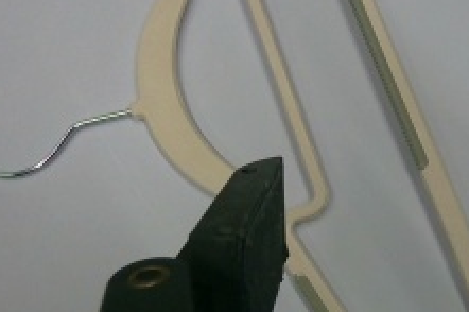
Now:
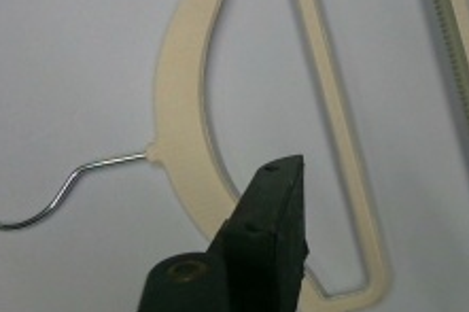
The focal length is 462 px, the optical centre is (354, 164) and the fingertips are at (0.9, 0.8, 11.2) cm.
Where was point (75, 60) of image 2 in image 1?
[71, 45]
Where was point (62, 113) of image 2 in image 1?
[60, 85]
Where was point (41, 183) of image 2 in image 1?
[42, 138]
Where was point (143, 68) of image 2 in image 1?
[127, 49]
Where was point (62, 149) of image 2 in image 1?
[59, 110]
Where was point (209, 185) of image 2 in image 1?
[183, 133]
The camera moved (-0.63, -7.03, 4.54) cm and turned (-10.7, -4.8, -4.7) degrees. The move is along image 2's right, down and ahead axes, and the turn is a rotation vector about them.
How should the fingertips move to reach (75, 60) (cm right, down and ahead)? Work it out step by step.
Match in image 1: (71, 45)
Lens distortion: small
Without the rotation = (71, 45) rotated by (10.7, 4.8, 4.7) degrees = (118, -67)
Shift in y = -67 − 60 = -127 px
Pixels from centre = -67 − 164 = -231 px
Depth = (focal length × move down − pixels from centre × move ahead) / shift = (462 × (-7.03) − (-231) × 4.54) / (-127) = (-3247.86 − (-1048.74)) / (-127) = -2199.12 / (-127) = 17.3 cm
Right of the camera ≈ -10.6 cm
Down from the camera ≈ -3.9 cm
Offset = (right, down, depth) − fingertips = (-10.6, -3.9, 17.3) − (0.9, 0.8, 11.2) = (-11.5, -4.7, 6.1) cm
Between the fingers? no
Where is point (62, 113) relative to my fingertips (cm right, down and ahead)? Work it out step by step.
Match in image 1: (60, 85)
Lens distortion: small
Without the rotation = (60, 85) rotated by (10.7, 4.8, 4.7) degrees = (108, -25)
Shift in y = -25 − 113 = -138 px
Pixels from centre = -25 − 164 = -189 px
Depth = (focal length × move down − pixels from centre × move ahead) / shift = (462 × (-7.03) − (-189) × 4.54) / (-138) = (-3247.86 − (-858.06)) / (-138) = -2389.8 / (-138) = 17.3 cm
Right of the camera = (x − centre x) × depth / focal length = (62 − 354) × 17.3 / 462 = -10.9 cm
Down from the camera = (y − centre y) × depth / focal length = (113 − 164) × 17.3 / 462 = -1.9 cm
Offset = (right, down, depth) − fingertips = (-10.9, -1.9, 17.3) − (0.9, 0.8, 11.2) = (-11.8, -2.7, 6.1) cm
Between the fingers? no
